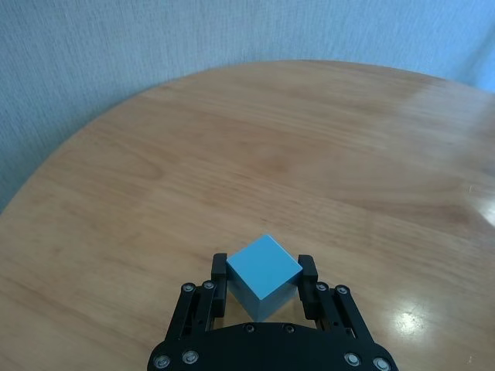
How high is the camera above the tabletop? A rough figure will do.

17 centimetres

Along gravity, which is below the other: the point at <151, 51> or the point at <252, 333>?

the point at <151, 51>

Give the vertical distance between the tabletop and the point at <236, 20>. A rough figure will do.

5 centimetres

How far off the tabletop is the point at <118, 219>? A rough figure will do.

0 centimetres

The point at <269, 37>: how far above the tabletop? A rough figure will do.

2 centimetres

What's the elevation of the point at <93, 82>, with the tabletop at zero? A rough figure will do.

2 centimetres

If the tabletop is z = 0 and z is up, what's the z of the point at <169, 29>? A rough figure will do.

6 centimetres

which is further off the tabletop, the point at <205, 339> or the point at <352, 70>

the point at <205, 339>

